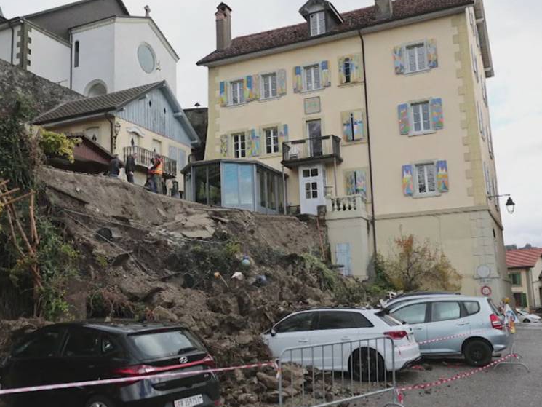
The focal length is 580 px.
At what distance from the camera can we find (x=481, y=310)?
12545mm

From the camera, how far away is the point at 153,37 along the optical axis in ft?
141

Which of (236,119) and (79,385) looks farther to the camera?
(236,119)

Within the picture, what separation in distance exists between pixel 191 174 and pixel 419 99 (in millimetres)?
11253

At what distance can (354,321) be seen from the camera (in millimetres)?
10958

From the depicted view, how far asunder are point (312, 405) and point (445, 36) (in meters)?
23.0

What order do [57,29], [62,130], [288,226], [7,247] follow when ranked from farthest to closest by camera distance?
[57,29], [62,130], [288,226], [7,247]

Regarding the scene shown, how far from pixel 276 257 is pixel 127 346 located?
13.1 meters

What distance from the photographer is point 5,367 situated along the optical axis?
8.00 meters

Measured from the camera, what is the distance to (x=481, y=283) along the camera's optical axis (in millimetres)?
25189

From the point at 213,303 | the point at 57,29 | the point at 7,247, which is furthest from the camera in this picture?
the point at 57,29

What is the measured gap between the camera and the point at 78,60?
134 feet

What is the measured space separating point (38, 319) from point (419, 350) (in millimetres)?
7177

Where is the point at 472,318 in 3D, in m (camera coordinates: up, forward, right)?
(-2.45, 12.47, 4.29)

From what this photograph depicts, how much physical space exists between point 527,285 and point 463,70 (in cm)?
3724

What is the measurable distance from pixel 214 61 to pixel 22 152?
67.1 ft

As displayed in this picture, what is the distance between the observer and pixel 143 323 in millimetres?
7501

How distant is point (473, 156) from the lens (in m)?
26.2

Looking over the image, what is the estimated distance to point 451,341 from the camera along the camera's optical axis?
12455 mm

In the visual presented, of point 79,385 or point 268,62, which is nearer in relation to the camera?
point 79,385

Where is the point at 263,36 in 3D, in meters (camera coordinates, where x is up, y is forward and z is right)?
(9.39, 32.44, -0.42)

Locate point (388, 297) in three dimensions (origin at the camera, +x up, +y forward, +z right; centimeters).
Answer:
(-364, 2260, 457)
